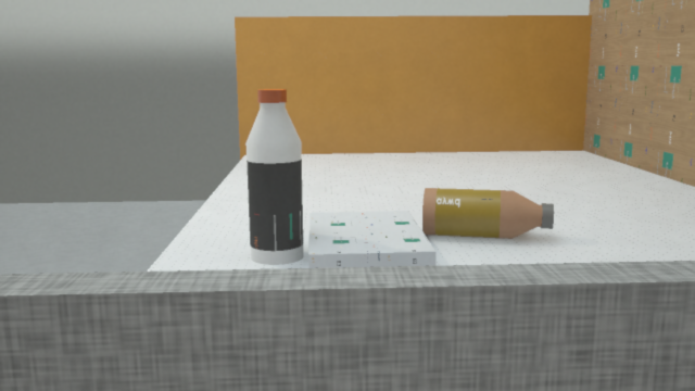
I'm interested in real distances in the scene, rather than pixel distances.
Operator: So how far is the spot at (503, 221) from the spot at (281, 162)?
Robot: Around 269 millimeters.
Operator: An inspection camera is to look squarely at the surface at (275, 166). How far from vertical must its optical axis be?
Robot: Around 90°.
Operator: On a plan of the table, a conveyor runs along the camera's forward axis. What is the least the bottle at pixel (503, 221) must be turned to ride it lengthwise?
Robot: Around 78°.
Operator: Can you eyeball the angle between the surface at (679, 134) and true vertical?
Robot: Around 0°.
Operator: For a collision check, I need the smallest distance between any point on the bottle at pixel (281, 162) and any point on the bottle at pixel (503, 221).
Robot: Around 149 millimeters.
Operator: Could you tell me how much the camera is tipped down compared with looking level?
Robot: Around 11°.
